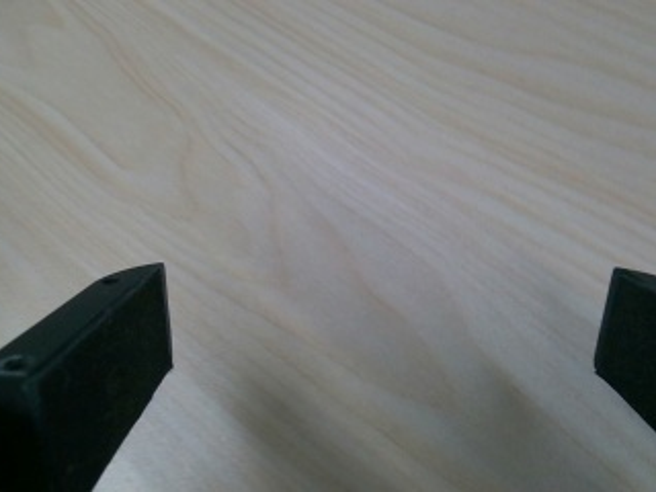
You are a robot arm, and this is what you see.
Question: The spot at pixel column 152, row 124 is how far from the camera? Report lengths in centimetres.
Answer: around 16.2 cm

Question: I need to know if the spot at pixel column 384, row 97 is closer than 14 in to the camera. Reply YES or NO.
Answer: YES

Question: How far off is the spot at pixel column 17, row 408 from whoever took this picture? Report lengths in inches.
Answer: around 2.1 in

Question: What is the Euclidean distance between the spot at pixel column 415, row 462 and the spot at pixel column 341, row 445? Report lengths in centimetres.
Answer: around 1.8 cm

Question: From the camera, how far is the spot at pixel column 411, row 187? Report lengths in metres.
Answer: around 0.144 m

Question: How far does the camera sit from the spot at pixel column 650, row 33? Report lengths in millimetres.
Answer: around 168 mm

